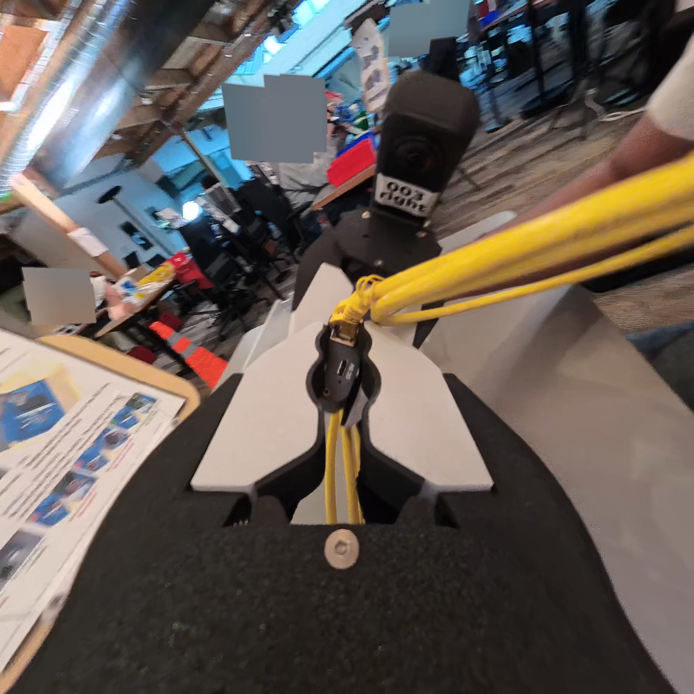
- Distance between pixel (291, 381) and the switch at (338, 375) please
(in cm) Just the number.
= 5.3
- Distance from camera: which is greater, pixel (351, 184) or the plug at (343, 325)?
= pixel (351, 184)
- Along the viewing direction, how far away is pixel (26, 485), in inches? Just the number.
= 12.4
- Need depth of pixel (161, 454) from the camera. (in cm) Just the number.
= 6.9
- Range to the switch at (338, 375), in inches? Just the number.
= 5.6
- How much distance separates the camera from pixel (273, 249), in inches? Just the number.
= 181.4
